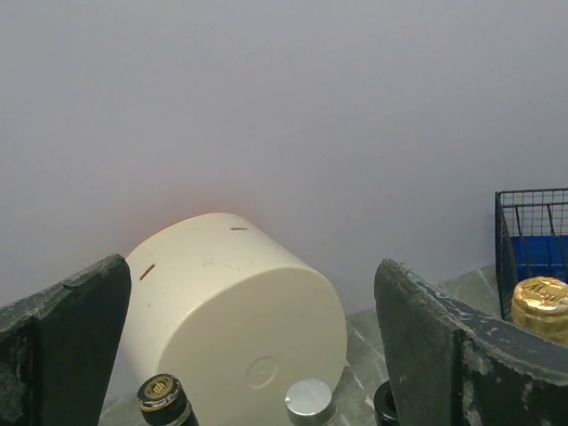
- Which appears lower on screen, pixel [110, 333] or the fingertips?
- pixel [110, 333]
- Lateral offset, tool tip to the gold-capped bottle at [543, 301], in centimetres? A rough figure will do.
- right 14 cm
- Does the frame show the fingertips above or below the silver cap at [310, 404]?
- above
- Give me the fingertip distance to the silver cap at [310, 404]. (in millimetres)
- 201 mm
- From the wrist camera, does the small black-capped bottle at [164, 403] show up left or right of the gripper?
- left
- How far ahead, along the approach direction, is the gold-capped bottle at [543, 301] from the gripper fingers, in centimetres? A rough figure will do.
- 3 cm
